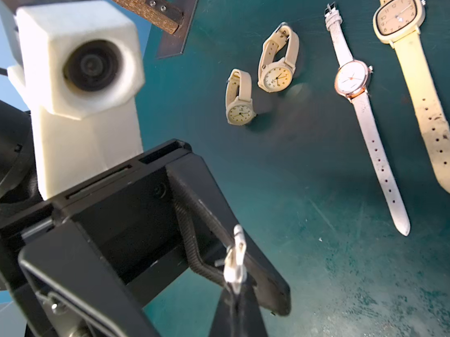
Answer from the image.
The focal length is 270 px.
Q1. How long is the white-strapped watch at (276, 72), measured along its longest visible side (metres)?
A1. That's around 0.074m.

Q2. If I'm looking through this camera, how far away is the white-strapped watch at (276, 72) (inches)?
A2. It's roughly 11.3in from the lens.

